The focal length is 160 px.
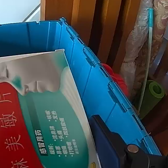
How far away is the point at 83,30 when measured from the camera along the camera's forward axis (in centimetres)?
67.0

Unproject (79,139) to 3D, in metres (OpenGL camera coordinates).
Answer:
(-0.001, -0.038, -0.106)

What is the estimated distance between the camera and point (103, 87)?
12.19 inches

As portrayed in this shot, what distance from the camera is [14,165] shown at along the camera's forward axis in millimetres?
85

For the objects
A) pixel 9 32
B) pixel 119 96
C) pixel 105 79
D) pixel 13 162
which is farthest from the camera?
pixel 9 32

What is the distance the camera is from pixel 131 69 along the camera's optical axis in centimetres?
106.4

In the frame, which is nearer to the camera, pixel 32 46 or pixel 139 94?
pixel 32 46

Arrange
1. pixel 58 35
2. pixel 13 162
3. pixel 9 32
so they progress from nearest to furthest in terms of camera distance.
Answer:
pixel 13 162
pixel 9 32
pixel 58 35

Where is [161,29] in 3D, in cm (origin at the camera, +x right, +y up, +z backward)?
(51.8, 32.3, -90.6)

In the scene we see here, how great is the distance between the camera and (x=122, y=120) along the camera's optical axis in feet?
0.870

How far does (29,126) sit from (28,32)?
0.442 metres

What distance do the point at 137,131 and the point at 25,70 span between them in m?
0.197

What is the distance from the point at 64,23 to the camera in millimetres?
464

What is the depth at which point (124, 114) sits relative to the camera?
26.2 cm

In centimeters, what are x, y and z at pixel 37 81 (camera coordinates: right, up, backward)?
(-3.3, 0.1, -11.0)

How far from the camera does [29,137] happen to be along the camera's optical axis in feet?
0.312

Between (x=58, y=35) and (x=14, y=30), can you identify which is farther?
(x=58, y=35)

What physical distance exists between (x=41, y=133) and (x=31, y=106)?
0.019 meters

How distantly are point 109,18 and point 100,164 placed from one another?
0.697 m

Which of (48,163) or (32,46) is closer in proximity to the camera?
(48,163)

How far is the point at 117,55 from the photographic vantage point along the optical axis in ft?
2.970

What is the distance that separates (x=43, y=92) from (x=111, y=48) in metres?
0.802
